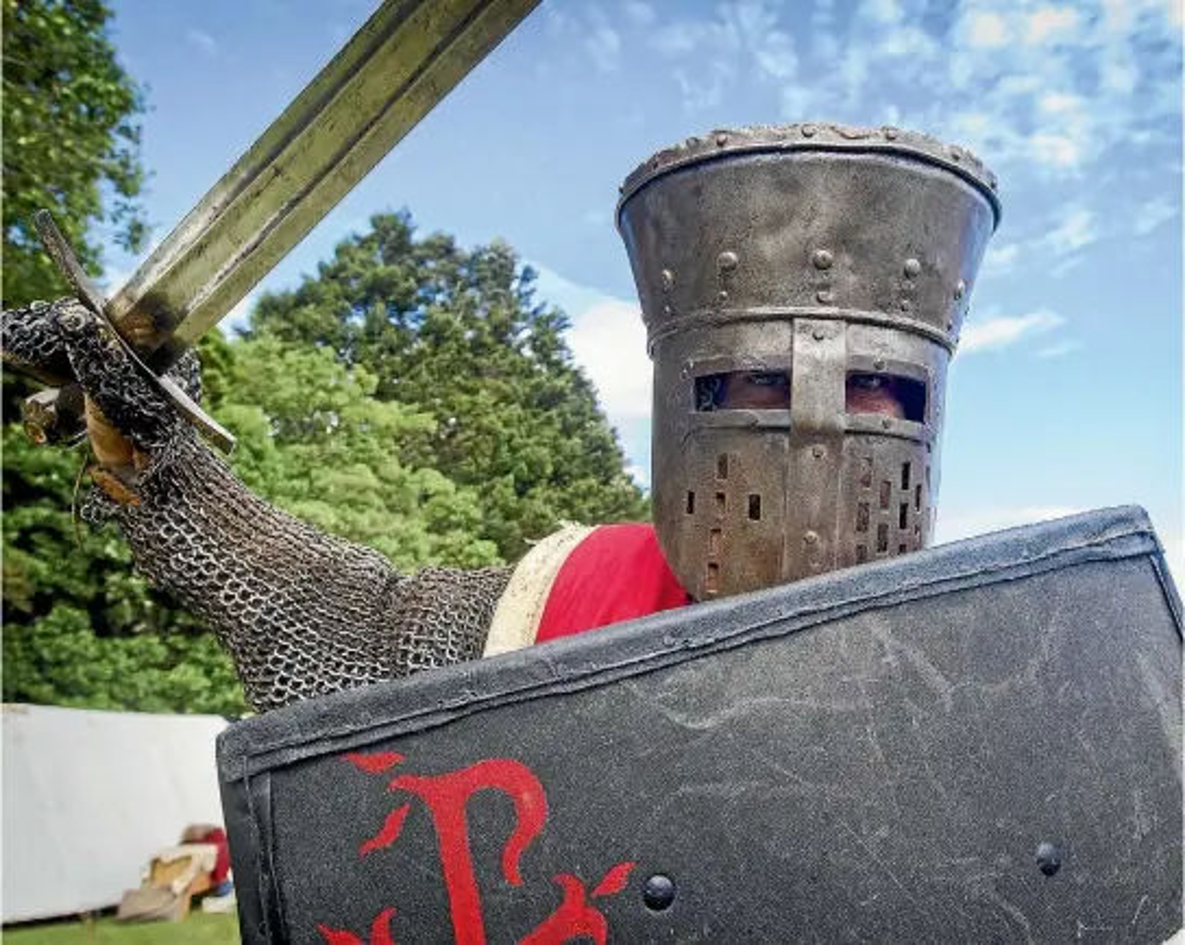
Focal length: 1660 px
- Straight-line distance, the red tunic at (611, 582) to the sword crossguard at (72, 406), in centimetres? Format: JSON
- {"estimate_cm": 41.5}
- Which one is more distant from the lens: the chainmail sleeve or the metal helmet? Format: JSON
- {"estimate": "chainmail sleeve"}
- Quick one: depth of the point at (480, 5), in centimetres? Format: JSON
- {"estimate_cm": 94.5}
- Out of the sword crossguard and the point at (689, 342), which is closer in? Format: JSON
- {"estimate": "point at (689, 342)"}
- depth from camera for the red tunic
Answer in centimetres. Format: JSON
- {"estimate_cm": 113.7}
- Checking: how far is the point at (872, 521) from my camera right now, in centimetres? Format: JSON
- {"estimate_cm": 98.8}
